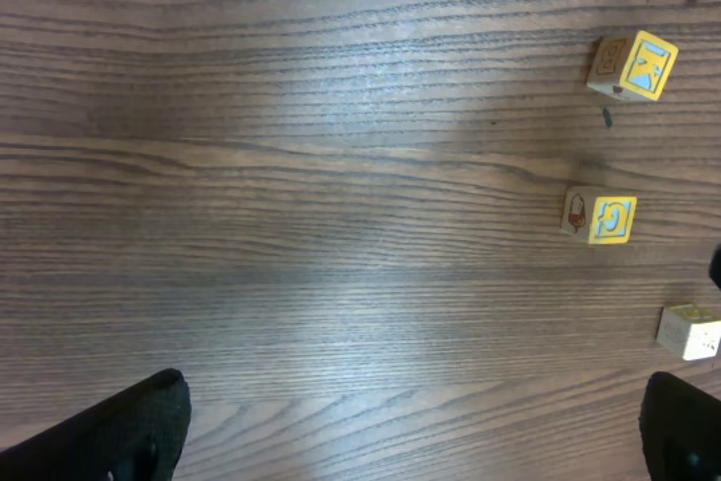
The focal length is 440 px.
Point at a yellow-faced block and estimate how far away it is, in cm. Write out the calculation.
Location: (599, 212)
Opposite edges: (565, 210), (631, 221)
Apparent size = √((631 - 565)² + (221 - 210)²) = 67 px
Physical size ≈ 4.0 cm
Distance = focal length × physical size / apparent size = 440 × 4.0 / 67 = 26.3 cm
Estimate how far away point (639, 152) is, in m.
0.29
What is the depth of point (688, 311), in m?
0.33
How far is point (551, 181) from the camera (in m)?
0.28
